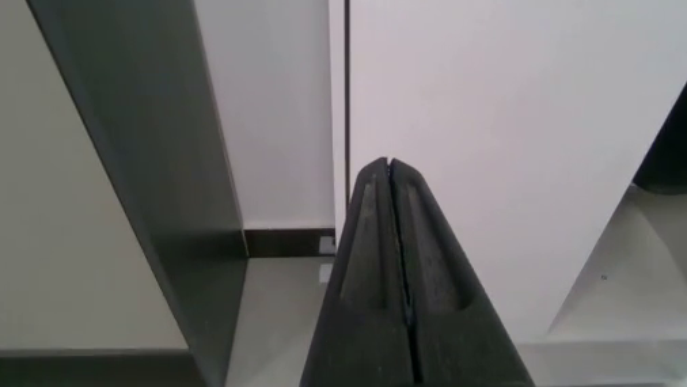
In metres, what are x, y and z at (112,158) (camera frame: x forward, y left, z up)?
(0.316, 0.163, 0.025)

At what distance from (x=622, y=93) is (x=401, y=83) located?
0.149 m

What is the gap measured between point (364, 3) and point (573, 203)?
0.770ft

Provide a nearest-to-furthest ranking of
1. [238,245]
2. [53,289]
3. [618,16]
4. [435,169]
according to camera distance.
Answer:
[618,16] → [435,169] → [53,289] → [238,245]

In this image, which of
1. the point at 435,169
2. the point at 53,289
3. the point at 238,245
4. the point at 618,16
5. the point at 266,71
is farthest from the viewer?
the point at 238,245

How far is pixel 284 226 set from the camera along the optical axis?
2.373 feet

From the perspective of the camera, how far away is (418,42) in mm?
263

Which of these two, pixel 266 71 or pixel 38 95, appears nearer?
pixel 38 95

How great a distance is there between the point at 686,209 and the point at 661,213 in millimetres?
48

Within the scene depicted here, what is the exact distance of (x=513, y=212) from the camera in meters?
0.362

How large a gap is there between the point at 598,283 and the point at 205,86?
543 mm

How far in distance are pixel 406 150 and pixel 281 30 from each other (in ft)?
0.911

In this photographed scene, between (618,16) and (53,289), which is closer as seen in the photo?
(618,16)

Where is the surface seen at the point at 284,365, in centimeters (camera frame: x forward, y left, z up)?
(62.4, 8.3, -24.0)

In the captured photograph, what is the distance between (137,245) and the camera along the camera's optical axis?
376 millimetres

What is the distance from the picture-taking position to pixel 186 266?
0.462 meters

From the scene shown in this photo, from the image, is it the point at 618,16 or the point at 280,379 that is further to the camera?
the point at 280,379

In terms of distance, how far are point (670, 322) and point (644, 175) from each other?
22.7cm

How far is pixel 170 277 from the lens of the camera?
1.364 ft

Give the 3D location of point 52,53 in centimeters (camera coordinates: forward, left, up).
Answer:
(26.3, 17.0, 8.2)

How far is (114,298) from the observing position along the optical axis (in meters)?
0.427

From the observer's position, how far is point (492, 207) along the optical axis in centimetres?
35.7

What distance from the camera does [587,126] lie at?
0.308m
